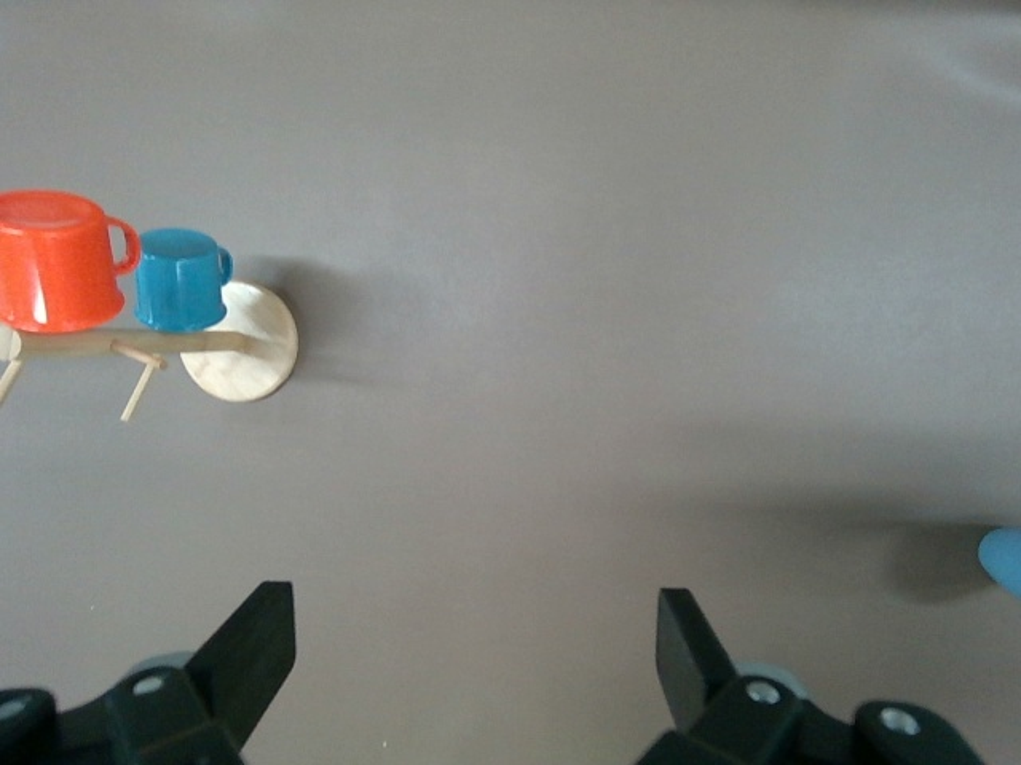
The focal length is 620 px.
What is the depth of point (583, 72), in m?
0.628
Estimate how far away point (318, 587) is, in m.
0.691
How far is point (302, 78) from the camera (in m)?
0.649
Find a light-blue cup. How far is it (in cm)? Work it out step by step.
Pixel: (182, 271)
Endpoints: (178, 332), (188, 229)
Span in pixels = √((188 − 178)² + (332 − 229)²) = 103 px
Physical span ≈ 9.1 cm
Depth = focal length × physical span / span in pixels = 620 × 9.1 / 103 = 54.8 cm
